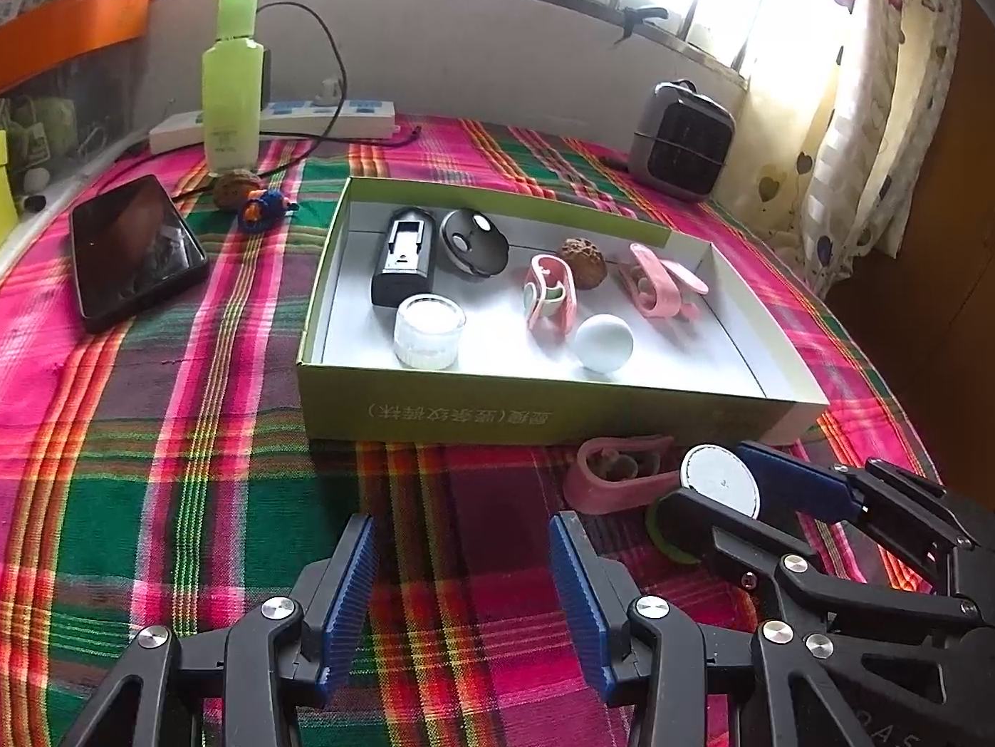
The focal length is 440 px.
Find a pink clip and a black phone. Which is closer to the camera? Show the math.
Pink clip: pixel (595, 494), depth ≈ 13.7 cm
Black phone: pixel (136, 253), depth ≈ 17.9 cm
Compare the depths: 13.7 < 17.9
Closer: pink clip
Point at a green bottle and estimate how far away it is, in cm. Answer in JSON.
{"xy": [223, 73], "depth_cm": 20.6}
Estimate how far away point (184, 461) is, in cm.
12.9
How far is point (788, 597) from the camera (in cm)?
7.7
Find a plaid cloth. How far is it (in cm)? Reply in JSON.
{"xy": [89, 491], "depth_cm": 11.2}
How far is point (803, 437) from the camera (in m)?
0.20
